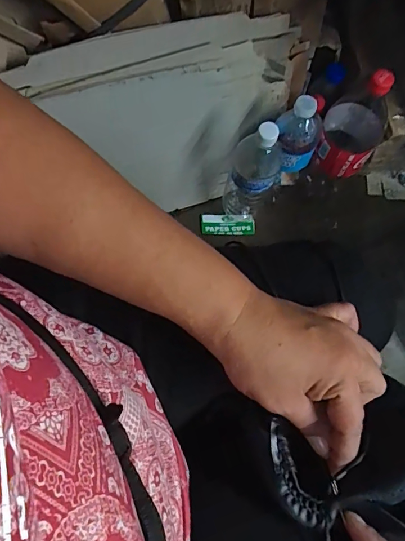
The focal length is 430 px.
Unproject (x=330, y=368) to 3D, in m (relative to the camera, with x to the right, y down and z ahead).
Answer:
(0.074, 0.057, 0.247)

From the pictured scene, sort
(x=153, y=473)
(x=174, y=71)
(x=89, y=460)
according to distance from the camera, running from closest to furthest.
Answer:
(x=89, y=460), (x=153, y=473), (x=174, y=71)

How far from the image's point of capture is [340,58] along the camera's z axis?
70.7cm

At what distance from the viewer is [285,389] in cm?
25.1

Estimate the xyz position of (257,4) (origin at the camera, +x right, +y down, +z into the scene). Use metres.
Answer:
(0.080, -0.384, 0.618)

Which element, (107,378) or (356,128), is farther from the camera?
(356,128)

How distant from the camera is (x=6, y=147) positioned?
22.2 centimetres

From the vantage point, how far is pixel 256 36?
0.638m

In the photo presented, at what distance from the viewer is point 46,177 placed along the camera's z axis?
22.9 centimetres

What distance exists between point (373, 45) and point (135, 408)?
0.679m

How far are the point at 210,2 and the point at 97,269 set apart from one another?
52.0 centimetres

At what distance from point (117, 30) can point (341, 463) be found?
1.936 feet

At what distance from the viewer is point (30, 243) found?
0.245m

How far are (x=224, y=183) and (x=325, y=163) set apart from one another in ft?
0.660

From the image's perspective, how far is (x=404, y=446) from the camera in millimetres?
289

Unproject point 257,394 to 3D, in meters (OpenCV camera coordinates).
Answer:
(0.033, 0.075, 0.257)

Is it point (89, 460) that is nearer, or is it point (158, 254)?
point (89, 460)

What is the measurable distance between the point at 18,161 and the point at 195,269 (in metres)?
0.111

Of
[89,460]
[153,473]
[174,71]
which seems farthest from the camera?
[174,71]

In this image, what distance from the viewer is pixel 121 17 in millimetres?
570

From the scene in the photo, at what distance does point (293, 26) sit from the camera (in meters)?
0.656

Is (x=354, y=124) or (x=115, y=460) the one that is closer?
(x=115, y=460)

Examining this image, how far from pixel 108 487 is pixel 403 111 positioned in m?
0.719
